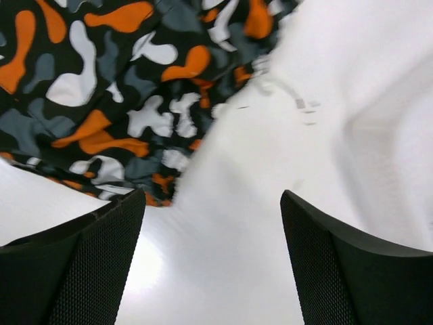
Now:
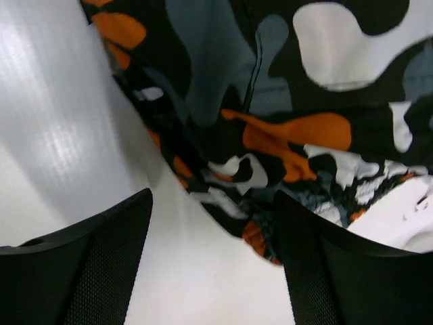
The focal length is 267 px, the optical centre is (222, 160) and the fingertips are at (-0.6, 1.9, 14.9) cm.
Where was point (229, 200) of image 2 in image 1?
[117, 187]
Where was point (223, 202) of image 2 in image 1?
[115, 190]
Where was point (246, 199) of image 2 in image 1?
[126, 181]
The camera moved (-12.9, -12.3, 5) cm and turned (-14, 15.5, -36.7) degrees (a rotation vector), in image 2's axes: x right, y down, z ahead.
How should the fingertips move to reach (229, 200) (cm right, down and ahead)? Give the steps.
Match in image 1: (117, 187)
Lens distortion: small
Without the rotation = (117, 187) rotated by (14, -15.5, 36.7) degrees = (48, 16)
Parallax in y = 16 − 200 = -184 px
Pixels from centre = 16 − 160 = -144 px
Depth = (focal length × move down − pixels from centre × move ahead) / parallax = (267 × (-12.3) − (-144) × 5) / (-184) = (-3284.1 − (-720)) / (-184) = -2564.1 / (-184) = 13.9 cm
Right of the camera = (x − centre x) × depth / focal length = (229 − 222) × 13.9 / 267 = 0.4 cm
Down from the camera = (y − centre y) × depth / focal length = (200 − 160) × 13.9 / 267 = 2.1 cm
From the fingertips = (right, down, depth) − fingertips = (0.4, 2.1, 13.9) − (-0.6, 1.9, 14.9) = (1.0, 0.2, -1.0) cm
Between the fingers? yes
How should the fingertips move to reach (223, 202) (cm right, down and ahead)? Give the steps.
Match in image 1: (115, 190)
Lens distortion: small
Without the rotation = (115, 190) rotated by (14, -15.5, 36.7) degrees = (44, 17)
Parallax in y = 17 − 202 = -185 px
Pixels from centre = 17 − 160 = -143 px
Depth = (focal length × move down − pixels from centre × move ahead) / parallax = (267 × (-12.3) − (-143) × 5) / (-185) = (-3284.1 − (-715)) / (-185) = -2569.1 / (-185) = 13.9 cm
Right of the camera = (x − centre x) × depth / focal length = (223 − 222) × 13.9 / 267 = 0.1 cm
Down from the camera = (y − centre y) × depth / focal length = (202 − 160) × 13.9 / 267 = 2.2 cm
From the fingertips = (right, down, depth) − fingertips = (0.1, 2.2, 13.9) − (-0.6, 1.9, 14.9) = (0.7, 0.3, -1.0) cm
Between the fingers? yes
